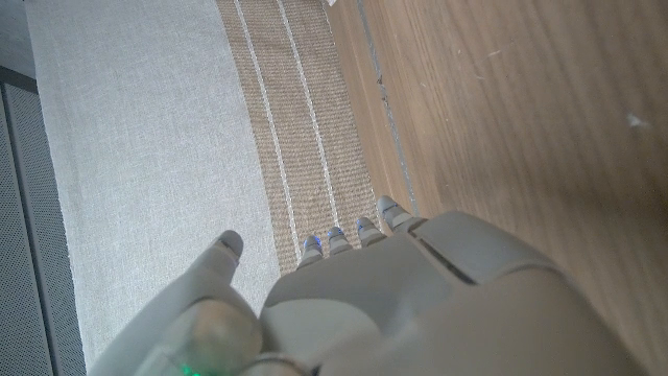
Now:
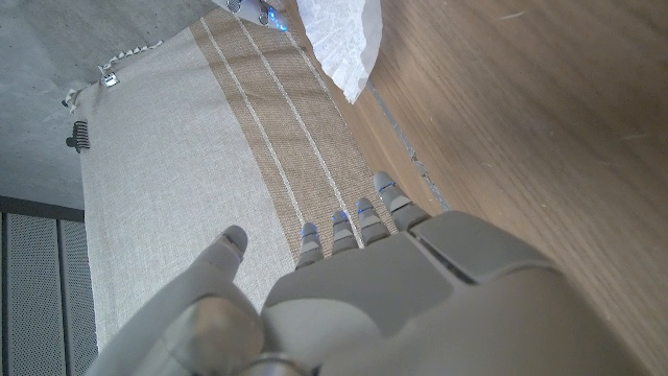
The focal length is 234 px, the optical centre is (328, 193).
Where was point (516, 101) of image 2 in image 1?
[446, 21]
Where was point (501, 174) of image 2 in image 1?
[430, 94]
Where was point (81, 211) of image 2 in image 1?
[33, 81]
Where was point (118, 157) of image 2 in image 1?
[74, 18]
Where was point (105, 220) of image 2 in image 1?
[63, 90]
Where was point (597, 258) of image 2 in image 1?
[465, 160]
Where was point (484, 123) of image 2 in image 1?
[427, 43]
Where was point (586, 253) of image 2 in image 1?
[461, 157]
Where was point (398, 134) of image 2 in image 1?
[372, 55]
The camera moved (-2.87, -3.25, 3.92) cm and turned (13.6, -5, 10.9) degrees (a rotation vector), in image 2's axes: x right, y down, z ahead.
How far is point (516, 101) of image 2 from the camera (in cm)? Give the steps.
In image 1: (446, 21)
Lens distortion: small, but non-square pixels can throw off triangulation
Depth ≈ 12.5 cm
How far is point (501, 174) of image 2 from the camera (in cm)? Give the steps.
In image 1: (430, 94)
Lens distortion: small, but non-square pixels can throw off triangulation
Depth ≈ 15.9 cm
